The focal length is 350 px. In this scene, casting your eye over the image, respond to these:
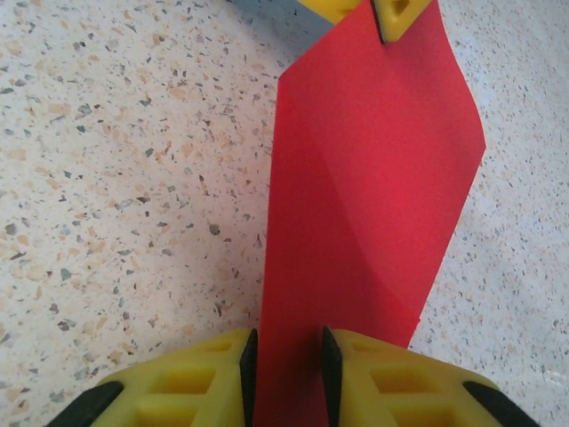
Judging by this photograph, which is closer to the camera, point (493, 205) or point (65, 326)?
point (65, 326)

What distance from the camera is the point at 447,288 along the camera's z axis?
156 mm

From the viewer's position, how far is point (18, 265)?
8.4 cm

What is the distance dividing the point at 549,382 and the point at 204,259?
0.618 ft

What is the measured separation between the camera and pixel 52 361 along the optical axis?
8.2 cm

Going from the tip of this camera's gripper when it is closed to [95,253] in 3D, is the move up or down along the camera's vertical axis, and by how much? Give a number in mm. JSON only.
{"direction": "up", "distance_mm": 25}

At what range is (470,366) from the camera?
0.151 m

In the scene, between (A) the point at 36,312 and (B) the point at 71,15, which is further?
(B) the point at 71,15

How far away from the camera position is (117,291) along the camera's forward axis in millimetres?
93

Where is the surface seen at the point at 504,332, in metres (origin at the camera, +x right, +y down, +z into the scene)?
(0.107, 0.056, 0.169)

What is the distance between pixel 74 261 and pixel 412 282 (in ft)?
0.384

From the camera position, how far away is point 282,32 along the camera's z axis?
14.7 centimetres

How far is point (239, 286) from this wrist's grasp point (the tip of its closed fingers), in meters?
0.026

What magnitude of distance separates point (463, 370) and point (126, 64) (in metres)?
0.124

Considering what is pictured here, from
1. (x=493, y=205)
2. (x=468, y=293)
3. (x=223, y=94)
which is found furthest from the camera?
(x=493, y=205)

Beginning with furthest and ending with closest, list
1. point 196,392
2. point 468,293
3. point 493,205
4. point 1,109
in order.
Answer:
point 493,205 > point 468,293 > point 1,109 > point 196,392

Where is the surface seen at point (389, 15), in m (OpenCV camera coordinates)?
(0.028, -0.053, 0.091)

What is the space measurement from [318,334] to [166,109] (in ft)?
0.279

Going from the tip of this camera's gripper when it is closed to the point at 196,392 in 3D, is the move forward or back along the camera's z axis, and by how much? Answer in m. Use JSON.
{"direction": "back", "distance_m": 0.023}

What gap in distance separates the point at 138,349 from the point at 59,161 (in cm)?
5.5

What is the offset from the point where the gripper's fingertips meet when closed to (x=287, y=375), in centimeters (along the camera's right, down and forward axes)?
(-0.1, 0.8, 0.1)

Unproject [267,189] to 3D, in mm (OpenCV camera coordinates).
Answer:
(-7, -10, 124)

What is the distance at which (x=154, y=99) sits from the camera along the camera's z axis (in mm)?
112

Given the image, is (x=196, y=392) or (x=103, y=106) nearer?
(x=196, y=392)

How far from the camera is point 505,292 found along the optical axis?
0.582 feet

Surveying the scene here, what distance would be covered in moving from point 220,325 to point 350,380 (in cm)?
5.1

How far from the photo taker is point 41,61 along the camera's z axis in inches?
3.87
